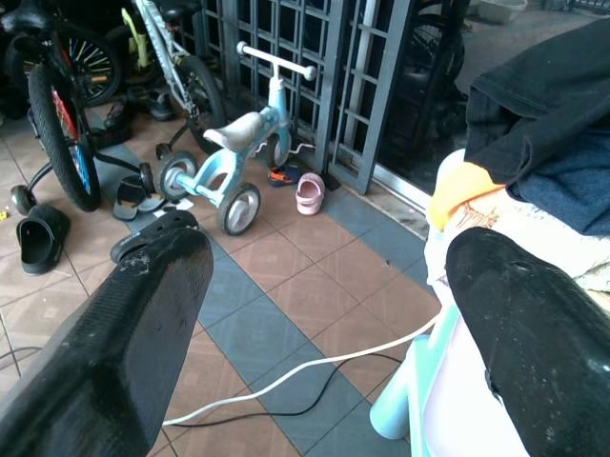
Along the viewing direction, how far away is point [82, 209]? 1139 millimeters.
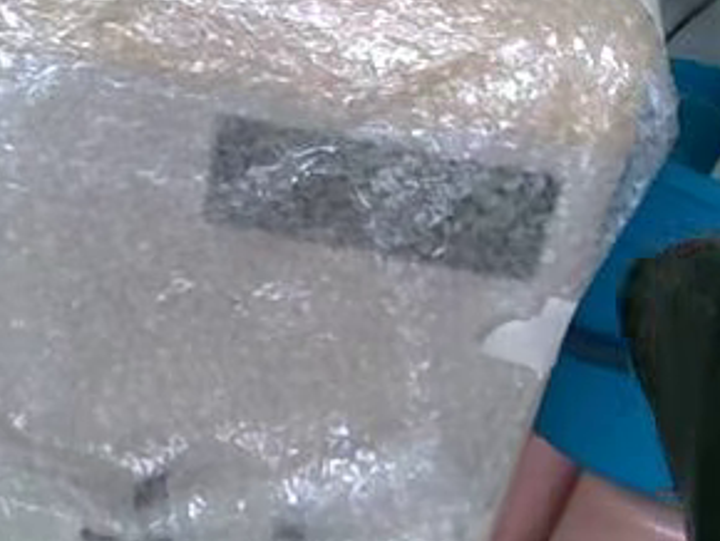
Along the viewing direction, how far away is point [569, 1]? 381 millimeters.
